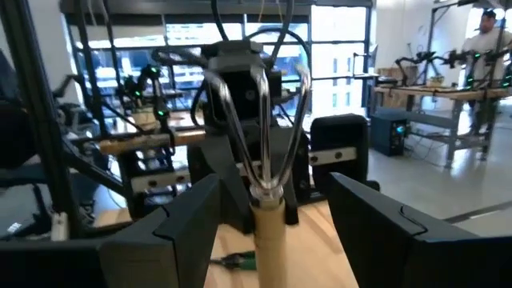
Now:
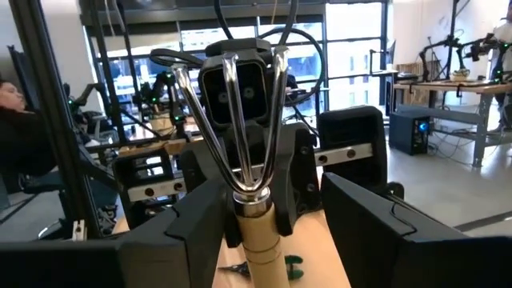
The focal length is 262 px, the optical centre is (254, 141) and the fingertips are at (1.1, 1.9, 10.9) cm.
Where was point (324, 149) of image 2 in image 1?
[314, 150]
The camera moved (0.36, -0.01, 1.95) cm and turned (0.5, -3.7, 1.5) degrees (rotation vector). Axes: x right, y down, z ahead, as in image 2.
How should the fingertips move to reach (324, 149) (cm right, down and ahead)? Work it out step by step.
Same point in image 1: (314, 150)
Lens distortion: small
With the camera's turn undone = (314, 150) rotated by (-0.5, 3.7, -1.5) degrees = (332, 151)
Parallax in x = 332 − 324 = 8 px, too small to triangulate
Depth ≈ 19.1 cm
Right of the camera = (x − centre x) × depth ÷ focal length = (324 − 254) × 19.1 ÷ 262 = 5.1 cm
Down from the camera = (y − centre y) × depth ÷ focal length = (149 − 141) × 19.1 ÷ 262 = 0.6 cm
Offset = (right, down, depth) − fingertips = (5.1, 0.6, 19.1) − (1.1, 1.9, 10.9) = (4.0, -1.3, 8.2) cm
Between the fingers? no
